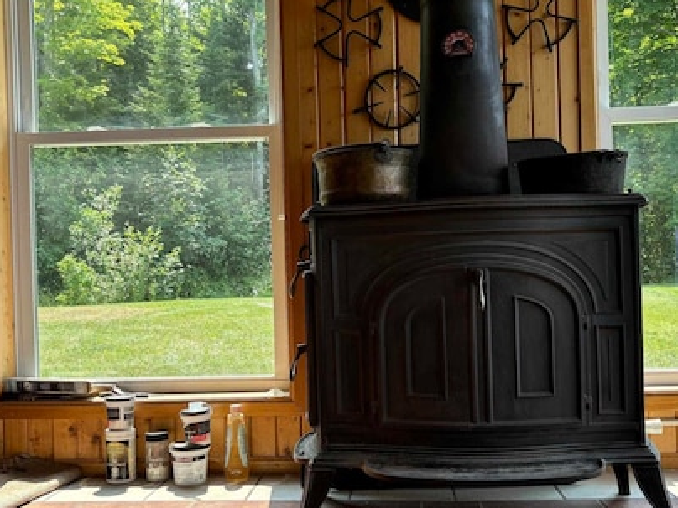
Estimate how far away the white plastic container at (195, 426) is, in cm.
245.5
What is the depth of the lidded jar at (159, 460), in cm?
249.0
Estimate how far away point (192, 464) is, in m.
2.439
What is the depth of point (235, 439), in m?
2.500
